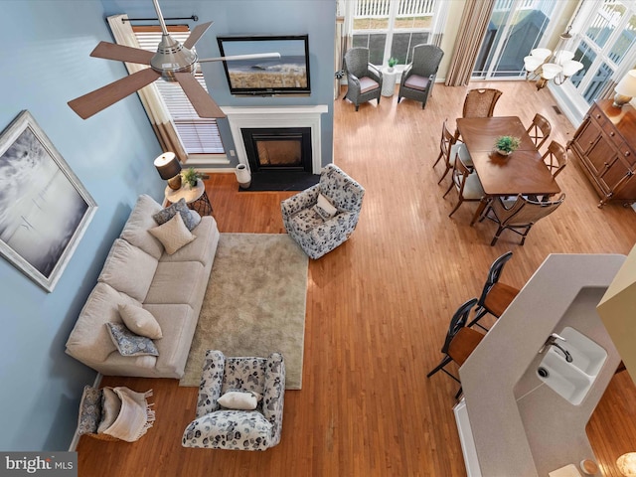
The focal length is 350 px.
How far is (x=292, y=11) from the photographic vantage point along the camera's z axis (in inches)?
151

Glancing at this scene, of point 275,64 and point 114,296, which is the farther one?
point 275,64

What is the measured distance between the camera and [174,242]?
13.6 ft

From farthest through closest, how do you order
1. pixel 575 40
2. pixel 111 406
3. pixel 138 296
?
1. pixel 575 40
2. pixel 138 296
3. pixel 111 406

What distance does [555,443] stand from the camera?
238 centimetres

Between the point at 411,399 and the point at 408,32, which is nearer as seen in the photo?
the point at 411,399

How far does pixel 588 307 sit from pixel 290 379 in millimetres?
2842

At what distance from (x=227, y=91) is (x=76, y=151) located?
6.42 ft

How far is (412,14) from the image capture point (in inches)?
254

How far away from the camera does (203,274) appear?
162 inches

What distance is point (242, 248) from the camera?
4738 mm

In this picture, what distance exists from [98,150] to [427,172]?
4.61 meters

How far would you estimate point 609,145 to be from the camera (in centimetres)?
482

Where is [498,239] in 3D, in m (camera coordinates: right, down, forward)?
(2.45, 0.02, 4.71)

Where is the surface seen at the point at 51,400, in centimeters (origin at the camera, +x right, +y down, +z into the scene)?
(-241, 147, 313)

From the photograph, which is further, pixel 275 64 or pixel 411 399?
pixel 275 64

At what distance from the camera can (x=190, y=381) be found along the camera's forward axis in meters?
3.65

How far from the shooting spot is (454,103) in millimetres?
6859

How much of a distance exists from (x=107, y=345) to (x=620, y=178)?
6515 millimetres

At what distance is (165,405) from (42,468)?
1003 mm

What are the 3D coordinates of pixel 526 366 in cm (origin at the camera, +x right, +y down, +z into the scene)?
(152, 93, 253)

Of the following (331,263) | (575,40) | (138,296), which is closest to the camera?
(138,296)

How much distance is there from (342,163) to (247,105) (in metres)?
1.83
